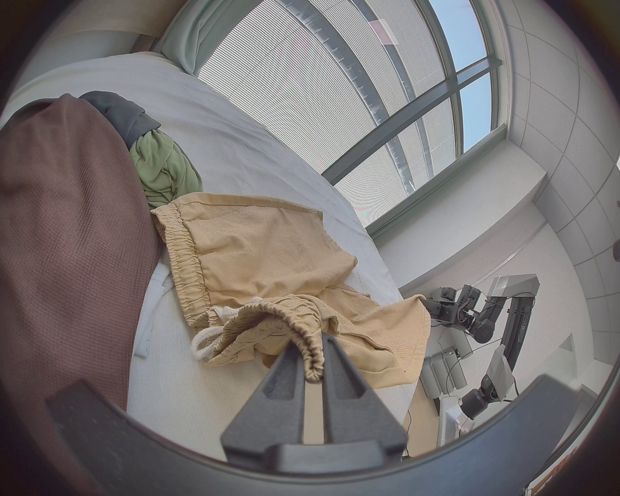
please estimate depth for the spot at pixel (247, 193)
32.1 centimetres
Please compare the spot at pixel (168, 173) and the spot at pixel (381, 221) and say which is nearer to the camera.
the spot at pixel (168, 173)
Tell me: the spot at pixel (325, 208) or the spot at pixel (425, 208), which is nearer the camera?
the spot at pixel (325, 208)
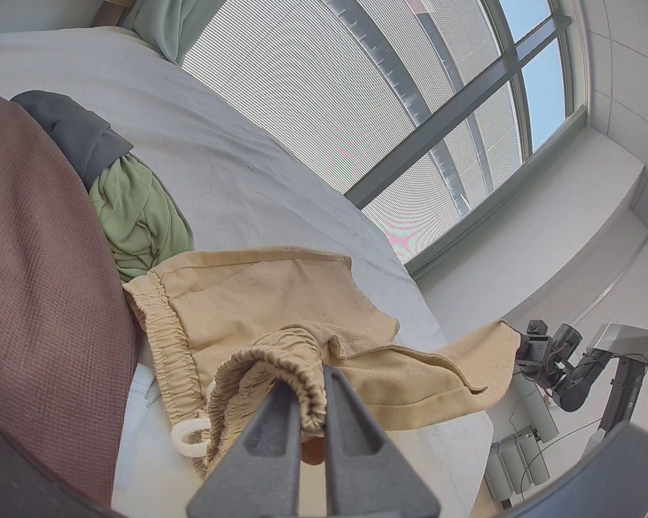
please estimate depth for the spot at pixel (189, 386)
13.3 centimetres
Please compare the spot at pixel (287, 311) and the spot at pixel (186, 80) and say which is nearer to the camera.
the spot at pixel (287, 311)
Tell me: the spot at pixel (146, 134) or the spot at pixel (504, 156), which is nearer the camera?
the spot at pixel (146, 134)
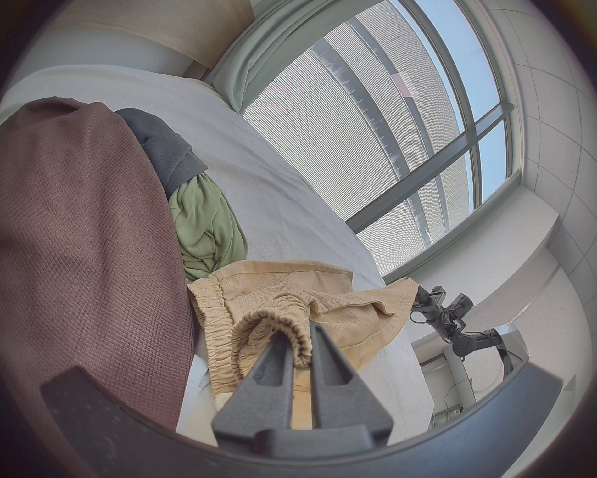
please estimate depth for the spot at pixel (372, 101)
87.9 centimetres
Please compare the spot at pixel (374, 246) and the spot at pixel (326, 345) and say which is nearer to the camera.
the spot at pixel (326, 345)
Tell me: the spot at pixel (406, 257) or the spot at pixel (258, 219), which is nearer the camera?
the spot at pixel (258, 219)
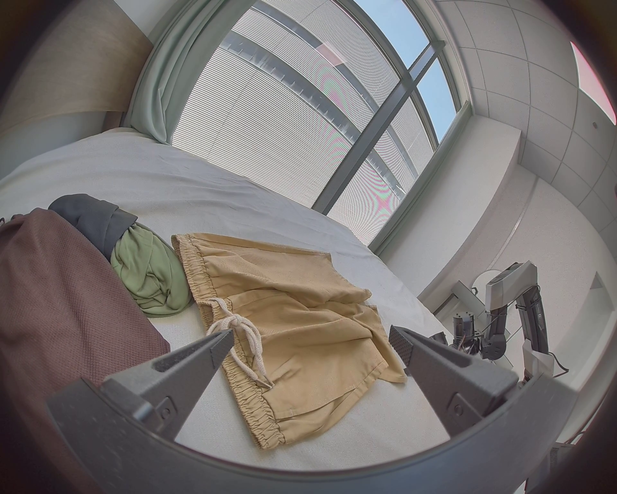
please estimate depth for the spot at pixel (326, 139)
122.8 centimetres
Please compare the spot at pixel (428, 299) and the spot at pixel (429, 149) and say which is nearer to the camera.
the spot at pixel (429, 149)
Tell me: the spot at pixel (416, 141) or the spot at pixel (402, 231), which is nearer the camera?
the spot at pixel (416, 141)
